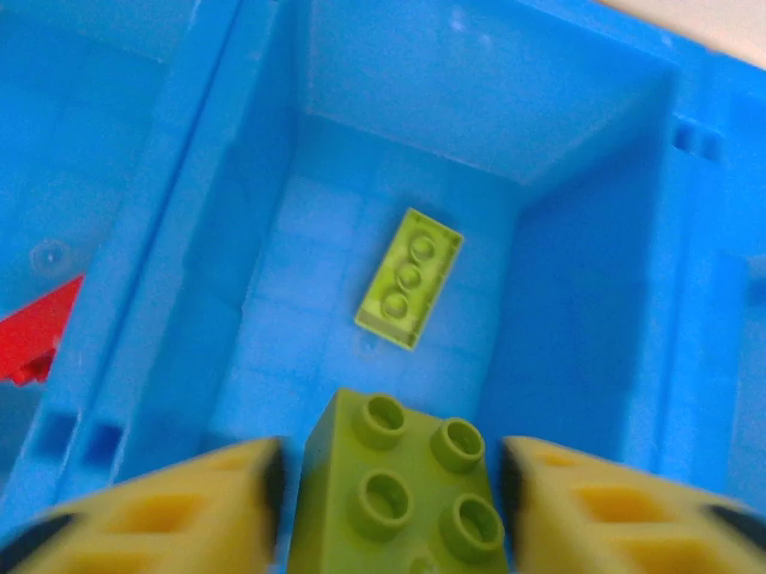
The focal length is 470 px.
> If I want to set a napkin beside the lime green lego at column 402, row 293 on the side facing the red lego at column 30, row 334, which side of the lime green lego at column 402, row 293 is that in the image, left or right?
left
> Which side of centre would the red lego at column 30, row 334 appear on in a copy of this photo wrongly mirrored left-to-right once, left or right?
right
